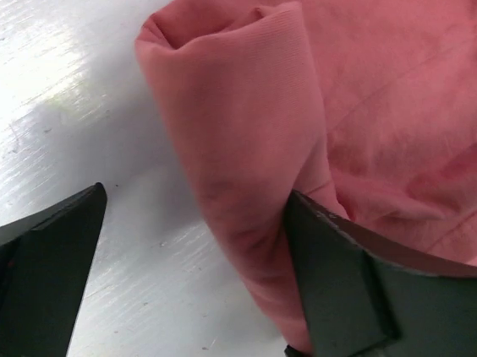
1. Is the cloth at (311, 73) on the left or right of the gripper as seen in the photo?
Right
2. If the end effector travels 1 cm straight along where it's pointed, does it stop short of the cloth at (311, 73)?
Yes
